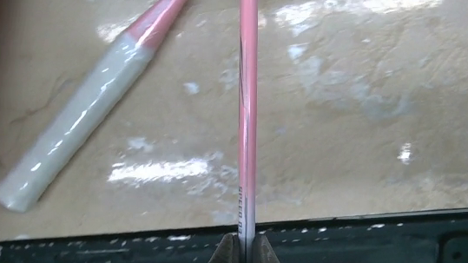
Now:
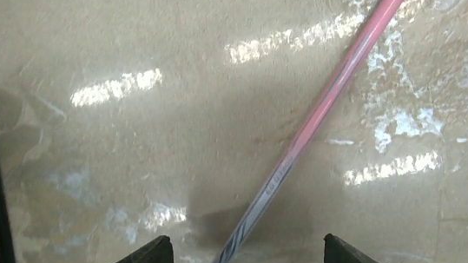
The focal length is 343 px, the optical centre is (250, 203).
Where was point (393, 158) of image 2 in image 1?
out of view
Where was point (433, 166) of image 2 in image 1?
out of view
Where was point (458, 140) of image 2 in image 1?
out of view
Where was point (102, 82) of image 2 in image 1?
out of view
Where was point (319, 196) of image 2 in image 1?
out of view
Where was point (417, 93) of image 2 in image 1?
out of view
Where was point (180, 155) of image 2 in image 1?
out of view
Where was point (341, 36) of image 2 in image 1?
out of view
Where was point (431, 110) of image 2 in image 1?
out of view
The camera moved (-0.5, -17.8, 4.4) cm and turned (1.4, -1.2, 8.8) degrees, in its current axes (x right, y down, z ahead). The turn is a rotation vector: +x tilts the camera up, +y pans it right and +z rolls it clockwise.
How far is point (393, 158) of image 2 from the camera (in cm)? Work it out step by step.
In image 1: out of view, so can't triangulate
Depth by eye: about 15.4 cm
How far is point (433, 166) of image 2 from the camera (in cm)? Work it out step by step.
In image 1: out of view, so can't triangulate
Depth by eye: about 15.4 cm
